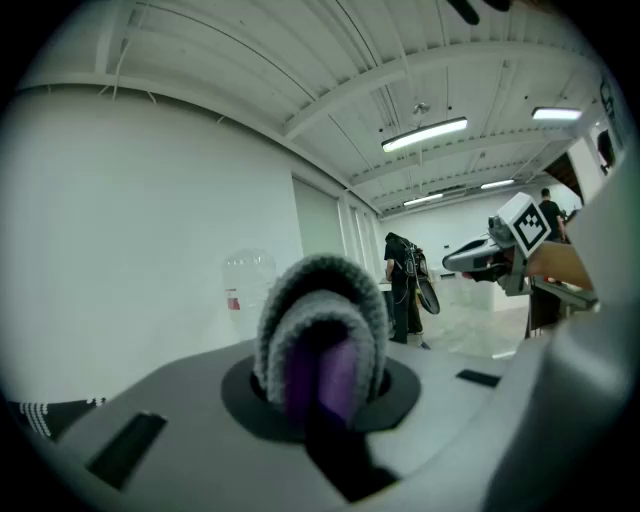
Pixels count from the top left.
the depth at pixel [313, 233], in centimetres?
Approximately 218.0 centimetres.
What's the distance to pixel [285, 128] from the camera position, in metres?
Approximately 1.410 metres.
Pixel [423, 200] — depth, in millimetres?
Approximately 3636 millimetres.
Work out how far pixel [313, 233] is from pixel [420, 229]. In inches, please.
Approximately 167.2 inches.
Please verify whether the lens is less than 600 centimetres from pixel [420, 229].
Yes.
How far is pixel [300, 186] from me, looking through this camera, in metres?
Approximately 2.138 metres.
